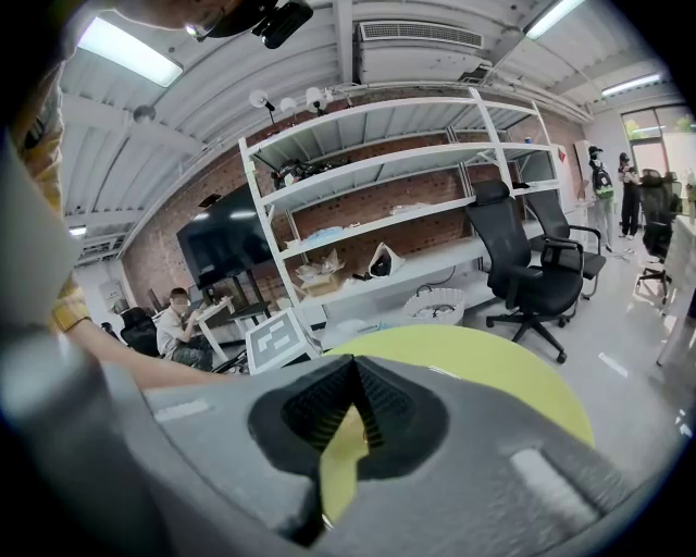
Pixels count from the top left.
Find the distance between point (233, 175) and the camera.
roughly 161.0 centimeters
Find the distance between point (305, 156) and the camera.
roughly 141.9 centimeters
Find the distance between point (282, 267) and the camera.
roughly 121.5 centimeters
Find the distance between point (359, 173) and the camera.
roughly 114.0 centimeters
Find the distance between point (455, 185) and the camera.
roughly 162.4 centimeters
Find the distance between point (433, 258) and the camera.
roughly 138.8 centimeters
